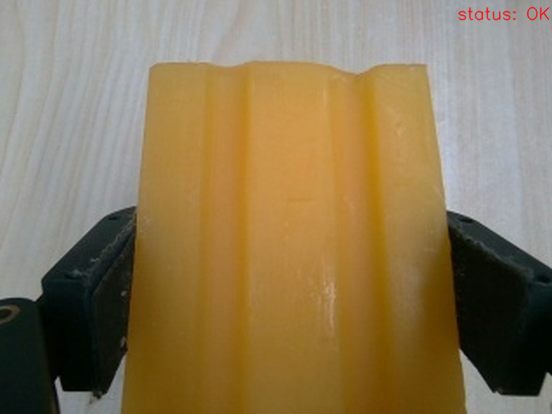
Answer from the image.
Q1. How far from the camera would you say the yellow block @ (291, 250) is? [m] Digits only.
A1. 0.078

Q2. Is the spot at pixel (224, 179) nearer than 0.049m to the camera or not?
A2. No.

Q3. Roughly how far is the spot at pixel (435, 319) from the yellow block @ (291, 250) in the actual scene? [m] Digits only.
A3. 0.032

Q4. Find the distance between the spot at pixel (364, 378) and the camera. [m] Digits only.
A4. 0.075

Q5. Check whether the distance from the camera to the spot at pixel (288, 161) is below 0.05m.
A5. No.

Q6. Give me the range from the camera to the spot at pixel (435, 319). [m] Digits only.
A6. 0.078

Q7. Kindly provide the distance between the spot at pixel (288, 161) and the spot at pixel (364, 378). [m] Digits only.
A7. 0.047

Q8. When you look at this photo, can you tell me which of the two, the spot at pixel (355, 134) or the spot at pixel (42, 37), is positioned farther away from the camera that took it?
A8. spot at pixel (42, 37)

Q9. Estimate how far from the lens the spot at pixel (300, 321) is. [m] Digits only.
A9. 0.075

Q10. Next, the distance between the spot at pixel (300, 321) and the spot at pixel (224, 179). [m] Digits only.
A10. 0.034

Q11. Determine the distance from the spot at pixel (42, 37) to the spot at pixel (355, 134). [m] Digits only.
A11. 0.193

